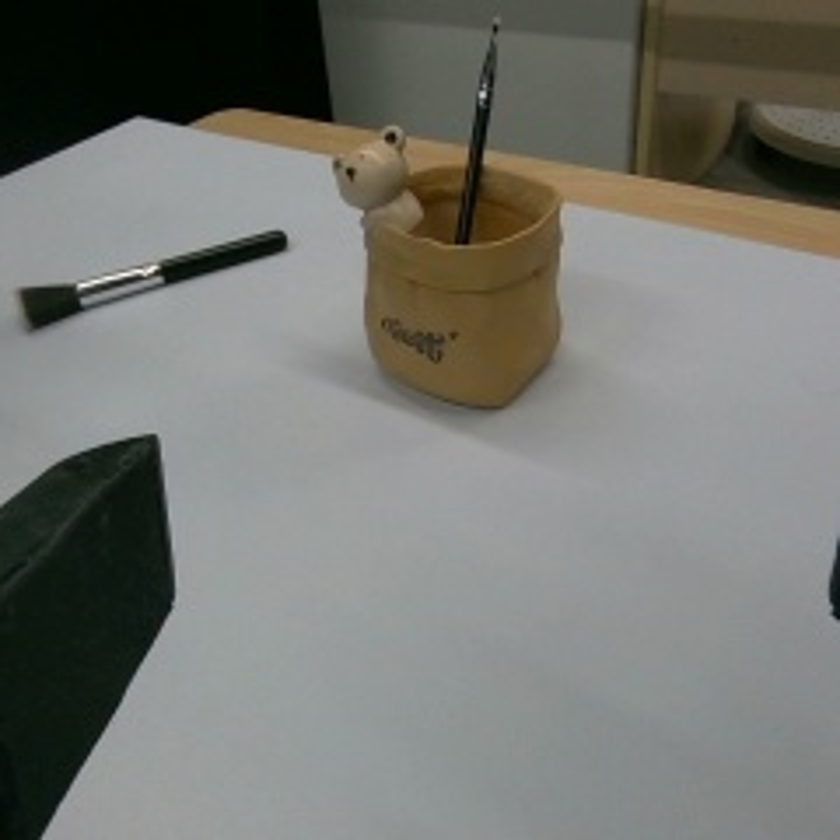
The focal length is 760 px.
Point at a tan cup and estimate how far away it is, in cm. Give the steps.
Pixel: (463, 299)
Opposite edges: (369, 281), (555, 287)
Size in pixels = sqrt((555 - 369)^2 + (287 - 281)^2) = 186 px
Physical size ≈ 7.3 cm
Depth = focal length * physical size / size in pixels = 760 * 7.3 / 186 = 29.8 cm
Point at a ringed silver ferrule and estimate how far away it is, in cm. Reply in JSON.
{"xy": [110, 288], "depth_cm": 41.4}
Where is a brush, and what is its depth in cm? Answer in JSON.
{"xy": [50, 302], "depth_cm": 40.2}
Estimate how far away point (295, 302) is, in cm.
39.8
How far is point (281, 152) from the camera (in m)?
0.56
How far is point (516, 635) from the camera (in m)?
0.24
